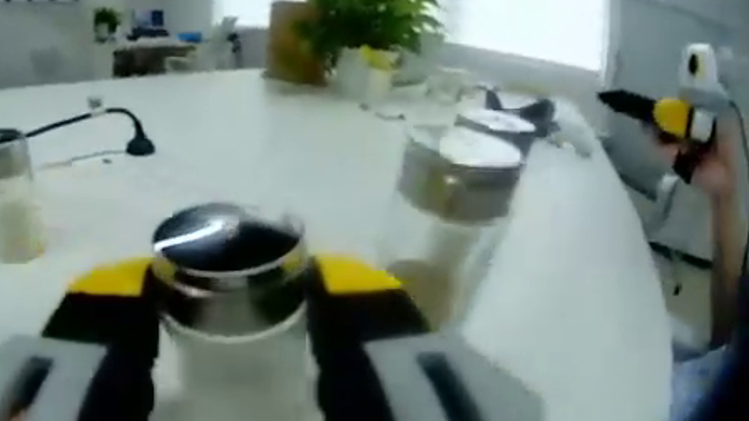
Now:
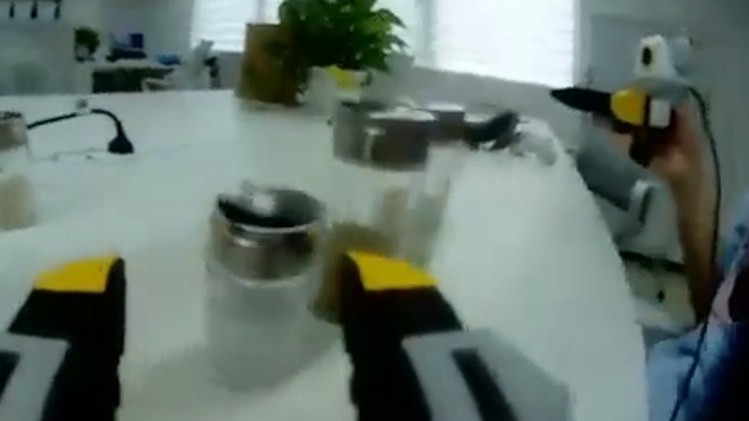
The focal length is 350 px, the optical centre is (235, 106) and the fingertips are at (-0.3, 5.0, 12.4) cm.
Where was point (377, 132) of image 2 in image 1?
[455, 181]
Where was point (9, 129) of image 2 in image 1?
[7, 153]
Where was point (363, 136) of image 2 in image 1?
[439, 182]
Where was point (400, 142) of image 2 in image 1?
[478, 191]
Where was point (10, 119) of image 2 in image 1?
[8, 142]
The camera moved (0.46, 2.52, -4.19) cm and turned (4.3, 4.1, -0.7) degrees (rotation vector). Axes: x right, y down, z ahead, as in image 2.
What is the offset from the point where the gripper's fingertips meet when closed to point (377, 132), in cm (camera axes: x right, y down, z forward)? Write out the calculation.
Same point in image 1: (455, 181)
Lens distortion: too large to triangulate
Depth by eye ≈ 15.4 cm
Right of the camera ≈ 6.6 cm
Down from the camera ≈ 1.2 cm
Offset = (right, down, depth) - fingertips = (6.6, 1.2, 15.4) - (-0.3, 5.0, 12.4) = (6.9, -3.8, 3.0) cm
Between the fingers? no
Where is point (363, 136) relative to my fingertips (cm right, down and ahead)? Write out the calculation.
Same point in image 1: (439, 182)
Lens distortion: too large to triangulate
Depth by eye ≈ 15.8 cm
Right of the camera ≈ 6.1 cm
Down from the camera ≈ 1.4 cm
Offset = (right, down, depth) - fingertips = (6.1, 1.4, 15.8) - (-0.3, 5.0, 12.4) = (6.4, -3.6, 3.4) cm
Between the fingers? no
